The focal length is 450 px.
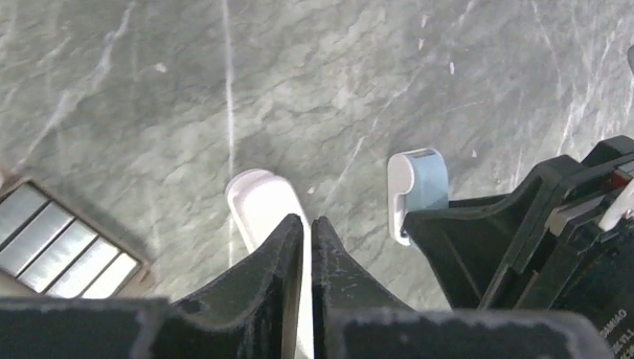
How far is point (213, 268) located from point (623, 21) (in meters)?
0.396

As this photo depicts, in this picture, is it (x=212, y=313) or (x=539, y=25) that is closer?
(x=212, y=313)

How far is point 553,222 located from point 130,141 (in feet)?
0.631

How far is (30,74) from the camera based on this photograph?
195 mm

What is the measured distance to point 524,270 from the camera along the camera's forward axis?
0.191m

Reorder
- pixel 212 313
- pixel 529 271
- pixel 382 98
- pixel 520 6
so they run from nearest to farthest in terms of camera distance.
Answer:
pixel 212 313 < pixel 529 271 < pixel 382 98 < pixel 520 6

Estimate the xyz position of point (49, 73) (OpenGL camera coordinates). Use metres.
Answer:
(-0.118, 0.047, -0.199)

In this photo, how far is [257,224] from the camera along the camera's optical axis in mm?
220

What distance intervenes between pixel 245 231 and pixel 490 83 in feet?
0.683

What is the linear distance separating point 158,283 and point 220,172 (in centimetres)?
6.7

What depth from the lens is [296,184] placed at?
267 mm

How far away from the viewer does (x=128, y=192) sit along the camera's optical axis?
224 mm

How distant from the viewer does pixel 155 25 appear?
0.702 feet

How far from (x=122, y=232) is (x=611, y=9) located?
412 mm

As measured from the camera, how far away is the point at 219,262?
25.5cm

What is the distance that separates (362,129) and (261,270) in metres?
0.197

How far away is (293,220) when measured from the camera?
13.5 centimetres

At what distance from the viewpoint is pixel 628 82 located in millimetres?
404

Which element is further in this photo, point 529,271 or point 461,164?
point 461,164

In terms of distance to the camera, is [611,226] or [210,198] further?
[210,198]

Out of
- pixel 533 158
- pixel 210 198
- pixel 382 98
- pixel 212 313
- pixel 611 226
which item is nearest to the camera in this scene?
pixel 212 313

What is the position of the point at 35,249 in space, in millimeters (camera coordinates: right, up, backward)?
(-127, -32, -205)

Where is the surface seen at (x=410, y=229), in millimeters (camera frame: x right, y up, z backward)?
(57, -31, -276)
